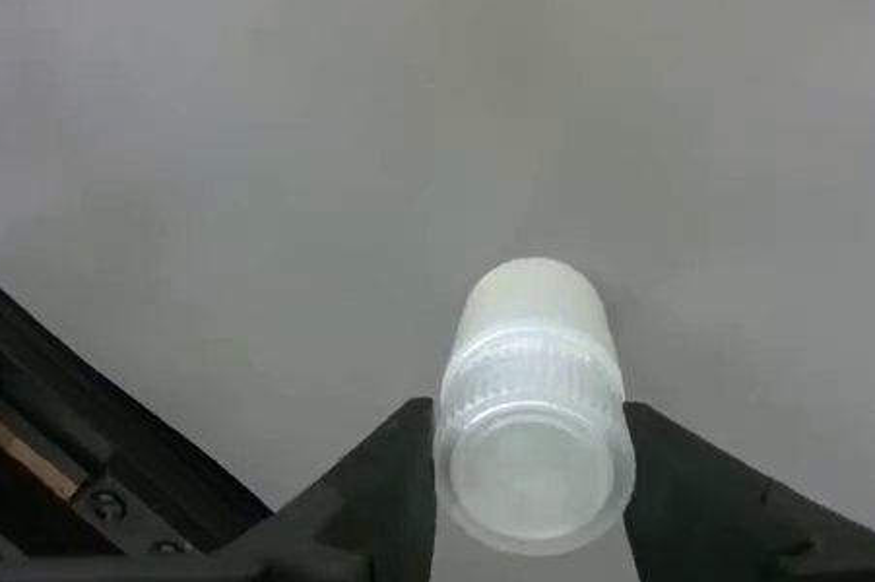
**Question:** What's the actual width across the white cap? Reply in plain English.
**Answer:** Close to 2.8 centimetres.

**Question:** How far is the white cap from me, looking through this camera? Reply in plain English.
**Answer:** 8.8 centimetres or so.

